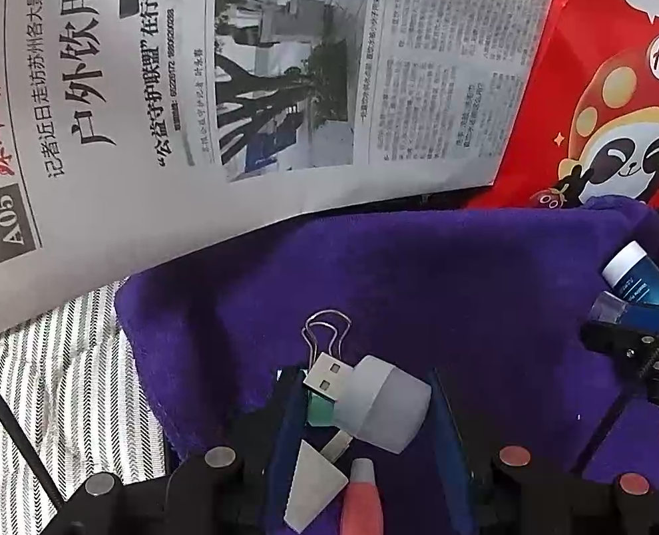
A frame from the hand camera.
Q: Do you think the spot at pixel (x=385, y=374) or the spot at pixel (x=403, y=337) is closer to the camera?
A: The spot at pixel (x=385, y=374)
Q: The spot at pixel (x=603, y=404) is how far from the camera?
A: Approximately 0.182 m
Q: Does the spot at pixel (x=232, y=416) lie beyond 0.4 m of the camera? Reply YES or NO.
A: NO
Q: The spot at pixel (x=208, y=399) and the spot at pixel (x=514, y=366): which one is nearer to the camera?
A: The spot at pixel (x=208, y=399)
Q: Estimate how far from the lens the spot at pixel (x=237, y=315) is.
A: Approximately 0.194 m
Q: How far do you reckon the spot at pixel (x=232, y=416) is from the spot at pixel (x=237, y=315)?
A: Approximately 0.050 m
Q: Give the 3D distance separating the spot at pixel (x=603, y=404) and the spot at pixel (x=514, y=366).
A: Approximately 0.062 m
